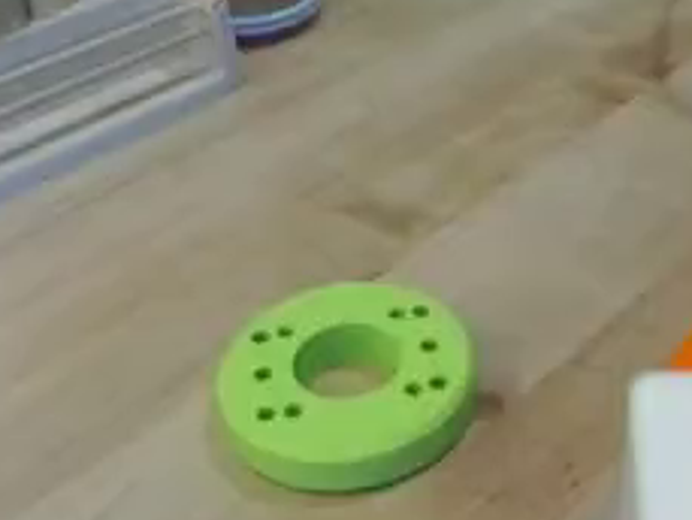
Q: Identify whichever of the spot at (31, 170) and the spot at (158, 482) lies farther from the camera.
A: the spot at (31, 170)
Q: Is the spot at (149, 343) nearer than 20 cm to the camera or not? True or false?
A: false
Q: Roughly how far is the spot at (267, 101) from the spot at (149, 343) in the actual scene?
A: ~18 cm
Q: Compare the spot at (89, 352) with the spot at (267, 101): which one is closer to the camera?
A: the spot at (89, 352)
Q: The spot at (346, 98) — depth?
A: ~57 cm
Q: How far does the camera sit from the spot at (611, 4)?
A: ~63 cm
Q: Measure how far the spot at (89, 352) and the spot at (346, 98) are from each other.
A: ~20 cm
